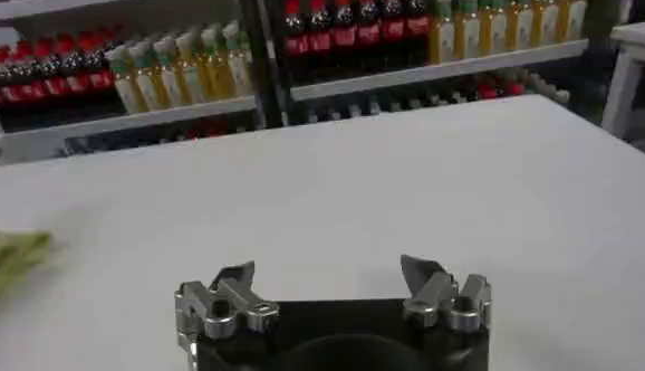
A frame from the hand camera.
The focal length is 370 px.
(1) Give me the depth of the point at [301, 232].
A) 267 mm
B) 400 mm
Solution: B
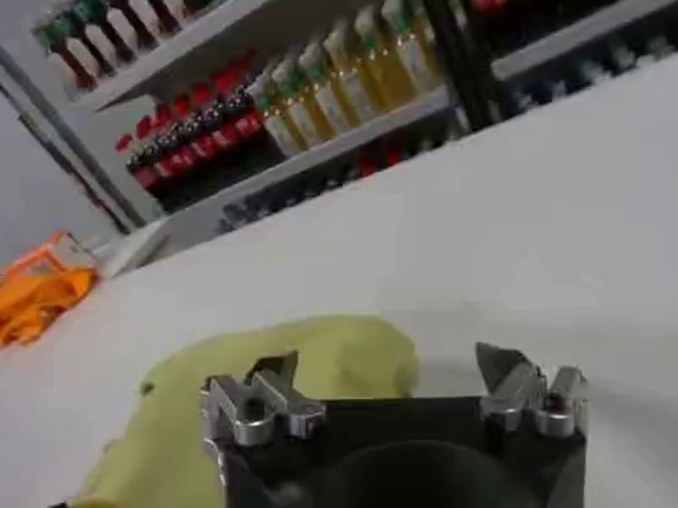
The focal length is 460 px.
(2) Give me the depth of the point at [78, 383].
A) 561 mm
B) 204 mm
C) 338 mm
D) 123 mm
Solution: A
